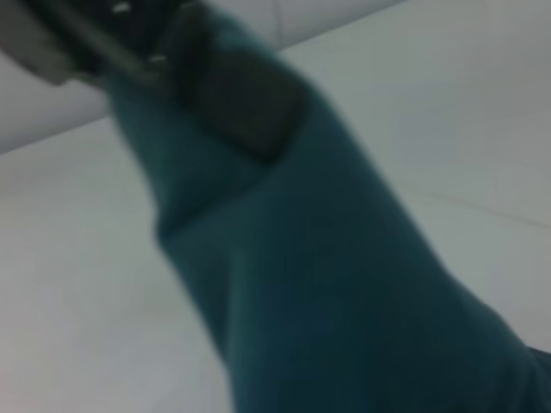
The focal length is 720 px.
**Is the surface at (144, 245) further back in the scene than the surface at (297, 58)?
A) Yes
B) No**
B

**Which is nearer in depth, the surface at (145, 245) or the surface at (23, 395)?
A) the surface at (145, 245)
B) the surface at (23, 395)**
B

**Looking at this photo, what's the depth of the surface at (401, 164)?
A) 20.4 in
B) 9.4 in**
A

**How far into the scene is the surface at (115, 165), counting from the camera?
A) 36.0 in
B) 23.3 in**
B

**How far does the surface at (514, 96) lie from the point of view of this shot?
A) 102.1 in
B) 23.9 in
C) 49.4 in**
B

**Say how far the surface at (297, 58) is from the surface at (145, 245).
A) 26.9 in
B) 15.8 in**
B

